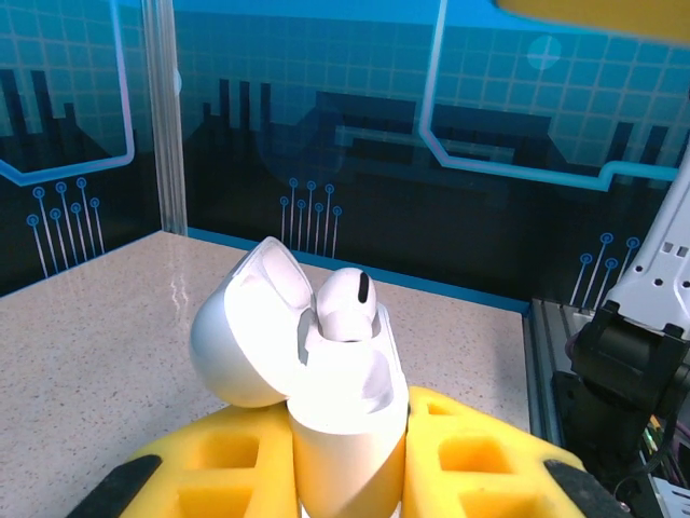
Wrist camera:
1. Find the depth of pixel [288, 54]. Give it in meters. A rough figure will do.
I'd estimate 0.71 m.
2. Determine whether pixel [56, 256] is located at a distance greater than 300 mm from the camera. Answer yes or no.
yes
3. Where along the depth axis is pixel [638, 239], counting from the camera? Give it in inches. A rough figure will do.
Estimated at 25 in.
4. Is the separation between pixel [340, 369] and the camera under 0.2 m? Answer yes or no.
yes
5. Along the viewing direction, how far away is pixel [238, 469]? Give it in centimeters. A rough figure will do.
Pixel [238, 469] sits about 6 cm away.
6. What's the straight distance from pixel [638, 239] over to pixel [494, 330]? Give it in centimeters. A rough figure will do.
Looks like 27 cm.
